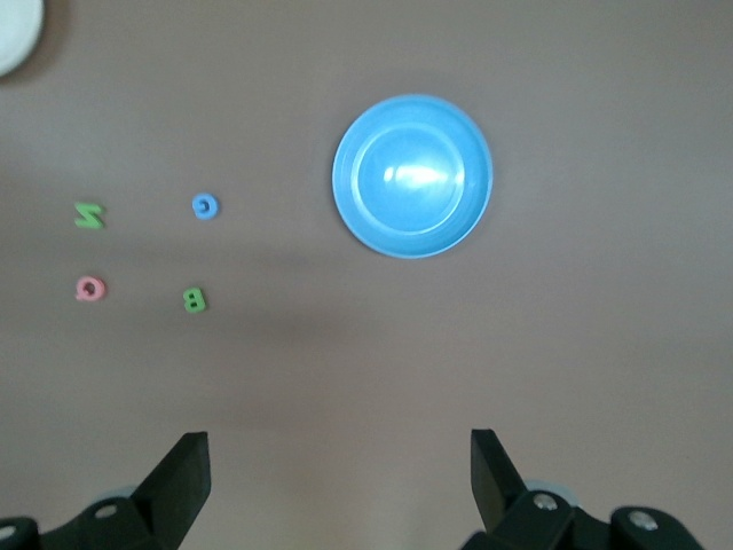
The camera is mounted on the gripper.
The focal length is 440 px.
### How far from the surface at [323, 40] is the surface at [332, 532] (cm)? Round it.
68cm

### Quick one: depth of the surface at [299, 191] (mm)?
578mm

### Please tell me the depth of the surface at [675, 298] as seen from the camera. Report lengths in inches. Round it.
24in

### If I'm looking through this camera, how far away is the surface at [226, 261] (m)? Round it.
0.59m

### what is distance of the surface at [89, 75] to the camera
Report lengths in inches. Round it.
22in

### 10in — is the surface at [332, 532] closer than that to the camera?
no

